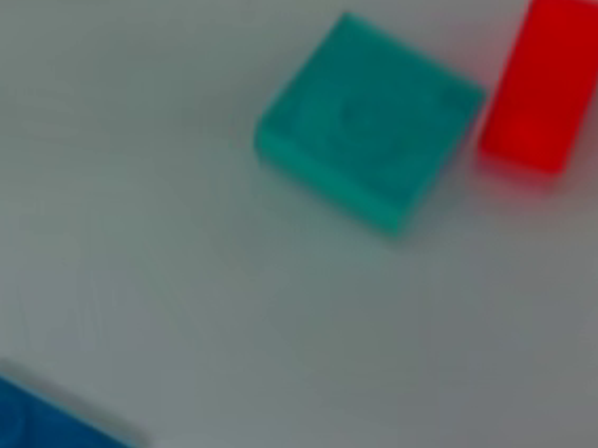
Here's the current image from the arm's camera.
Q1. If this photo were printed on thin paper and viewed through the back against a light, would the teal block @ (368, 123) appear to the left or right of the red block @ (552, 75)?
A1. Right.

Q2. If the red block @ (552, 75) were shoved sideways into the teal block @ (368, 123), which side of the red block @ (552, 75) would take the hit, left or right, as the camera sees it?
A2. Left.

